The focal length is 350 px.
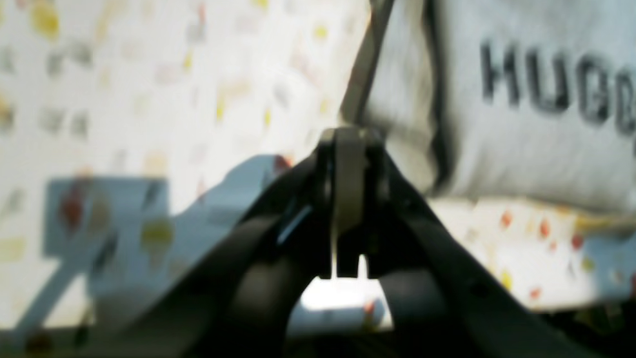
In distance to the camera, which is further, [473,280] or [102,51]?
[102,51]

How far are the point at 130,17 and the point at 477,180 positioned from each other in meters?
0.189

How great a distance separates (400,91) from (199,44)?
0.104 meters

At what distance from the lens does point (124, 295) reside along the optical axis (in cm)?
15.0

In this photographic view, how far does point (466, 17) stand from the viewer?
18.6cm

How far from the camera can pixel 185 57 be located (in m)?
0.178

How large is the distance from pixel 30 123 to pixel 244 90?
0.091m

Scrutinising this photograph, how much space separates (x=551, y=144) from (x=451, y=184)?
0.214ft

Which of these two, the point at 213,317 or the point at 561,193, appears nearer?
the point at 213,317

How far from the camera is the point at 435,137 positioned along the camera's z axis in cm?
17.7

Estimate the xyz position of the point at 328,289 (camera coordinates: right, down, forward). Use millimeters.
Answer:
(5, 52, 164)

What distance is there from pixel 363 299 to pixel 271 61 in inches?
5.07

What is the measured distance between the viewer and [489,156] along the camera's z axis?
17.3 centimetres

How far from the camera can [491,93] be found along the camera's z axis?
179 mm

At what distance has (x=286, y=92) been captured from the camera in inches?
7.21

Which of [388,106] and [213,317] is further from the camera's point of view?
[388,106]

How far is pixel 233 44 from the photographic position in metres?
0.184

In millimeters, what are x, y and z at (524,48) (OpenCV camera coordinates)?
(119, -75, 190)

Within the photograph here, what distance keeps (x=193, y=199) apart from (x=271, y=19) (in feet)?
0.341

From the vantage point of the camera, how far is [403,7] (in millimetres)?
187

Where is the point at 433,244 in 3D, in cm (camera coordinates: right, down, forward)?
(2.4, 1.4, 7.2)
